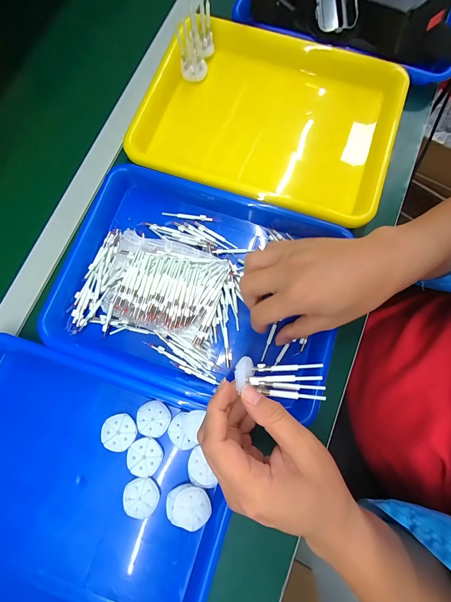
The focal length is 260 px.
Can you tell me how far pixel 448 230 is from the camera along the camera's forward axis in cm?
27.1

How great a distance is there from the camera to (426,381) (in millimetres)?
293

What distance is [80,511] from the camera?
286mm

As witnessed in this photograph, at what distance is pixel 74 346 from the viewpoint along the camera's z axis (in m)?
0.310

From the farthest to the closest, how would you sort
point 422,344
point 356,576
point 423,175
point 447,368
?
point 423,175, point 422,344, point 447,368, point 356,576

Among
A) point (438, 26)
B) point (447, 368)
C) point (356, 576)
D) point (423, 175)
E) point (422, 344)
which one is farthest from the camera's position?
point (423, 175)

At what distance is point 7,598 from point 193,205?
1.514ft

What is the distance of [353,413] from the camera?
1.255 ft

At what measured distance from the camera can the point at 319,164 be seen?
375mm

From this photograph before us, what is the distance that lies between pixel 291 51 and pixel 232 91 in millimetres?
97

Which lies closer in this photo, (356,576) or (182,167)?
(356,576)

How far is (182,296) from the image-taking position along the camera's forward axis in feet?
0.959

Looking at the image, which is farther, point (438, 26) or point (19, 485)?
point (438, 26)

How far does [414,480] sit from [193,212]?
16.17 inches

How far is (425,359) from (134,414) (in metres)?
0.344

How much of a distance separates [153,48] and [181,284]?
1.052 feet

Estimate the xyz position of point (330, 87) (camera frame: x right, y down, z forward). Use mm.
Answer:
(157, -321, 395)

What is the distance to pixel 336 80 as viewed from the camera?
385 millimetres

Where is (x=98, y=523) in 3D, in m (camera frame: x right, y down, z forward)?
(-0.138, 0.241, 0.286)

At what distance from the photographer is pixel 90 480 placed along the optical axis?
29.4 centimetres

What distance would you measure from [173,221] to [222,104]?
232 millimetres

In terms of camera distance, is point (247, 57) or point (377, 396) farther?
point (247, 57)

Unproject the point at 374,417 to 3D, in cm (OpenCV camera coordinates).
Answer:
(19.5, 15.3, 34.5)
